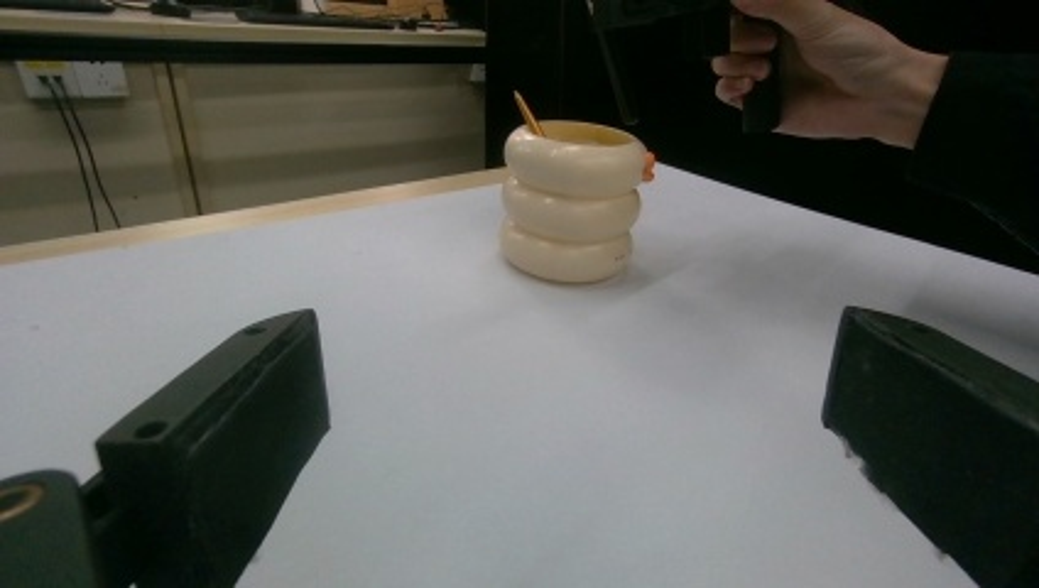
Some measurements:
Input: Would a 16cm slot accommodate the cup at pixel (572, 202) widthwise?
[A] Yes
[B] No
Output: A
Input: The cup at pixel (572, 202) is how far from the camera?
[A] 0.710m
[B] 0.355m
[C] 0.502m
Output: B
